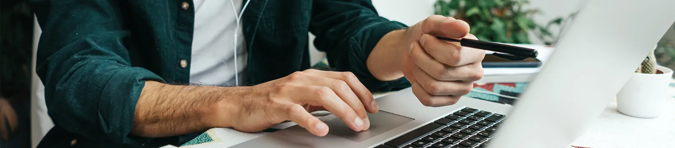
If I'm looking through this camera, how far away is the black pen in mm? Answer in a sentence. The depth is 553 mm.
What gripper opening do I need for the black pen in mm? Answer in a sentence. I'd put it at 11 mm.
